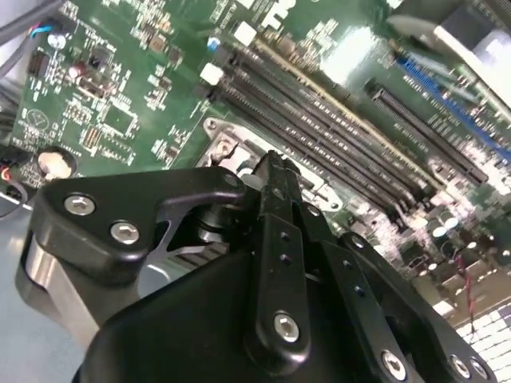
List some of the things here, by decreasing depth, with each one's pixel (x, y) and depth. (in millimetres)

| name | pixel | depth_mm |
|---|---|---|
| black cable | [18, 186] | 190 |
| green circuit board | [119, 96] | 173 |
| black RAM slot | [287, 110] | 171 |
| black RAM slot | [243, 106] | 170 |
| black RAM slot | [295, 92] | 164 |
| black RAM slot | [381, 96] | 157 |
| blue expansion slot | [408, 65] | 151 |

